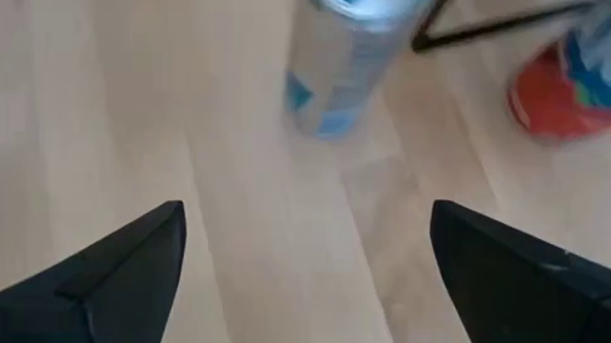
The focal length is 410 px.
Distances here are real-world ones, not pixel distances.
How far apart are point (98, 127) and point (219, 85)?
87mm

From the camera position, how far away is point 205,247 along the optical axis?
0.829 ft

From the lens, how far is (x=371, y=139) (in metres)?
0.281

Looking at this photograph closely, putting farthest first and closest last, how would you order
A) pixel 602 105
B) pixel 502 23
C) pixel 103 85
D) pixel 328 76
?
1. pixel 502 23
2. pixel 103 85
3. pixel 602 105
4. pixel 328 76

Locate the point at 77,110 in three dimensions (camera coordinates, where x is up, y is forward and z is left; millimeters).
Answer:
(42, 266, 157)

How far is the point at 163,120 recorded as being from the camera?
0.886ft

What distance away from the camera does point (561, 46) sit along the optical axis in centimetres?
24.0

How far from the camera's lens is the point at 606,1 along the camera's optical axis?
211 mm

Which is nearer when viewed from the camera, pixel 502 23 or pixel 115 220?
pixel 115 220

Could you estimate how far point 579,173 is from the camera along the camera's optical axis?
289 mm

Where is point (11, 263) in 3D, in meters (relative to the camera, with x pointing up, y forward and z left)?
(-0.057, 0.238, 0.182)

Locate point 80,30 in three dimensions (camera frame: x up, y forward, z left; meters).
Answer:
(0.103, 0.281, 0.165)

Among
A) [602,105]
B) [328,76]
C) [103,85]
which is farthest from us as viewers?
[103,85]

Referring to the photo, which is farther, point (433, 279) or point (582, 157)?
point (582, 157)

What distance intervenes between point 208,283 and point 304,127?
0.116m

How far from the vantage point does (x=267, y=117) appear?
0.278 m

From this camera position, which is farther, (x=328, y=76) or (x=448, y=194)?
(x=448, y=194)

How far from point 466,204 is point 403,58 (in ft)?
0.366

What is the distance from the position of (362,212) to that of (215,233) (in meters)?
0.095

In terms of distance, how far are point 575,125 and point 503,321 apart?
0.722 feet

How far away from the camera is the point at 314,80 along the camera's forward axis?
207mm

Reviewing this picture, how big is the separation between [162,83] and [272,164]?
0.319 feet

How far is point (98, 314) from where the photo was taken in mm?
60
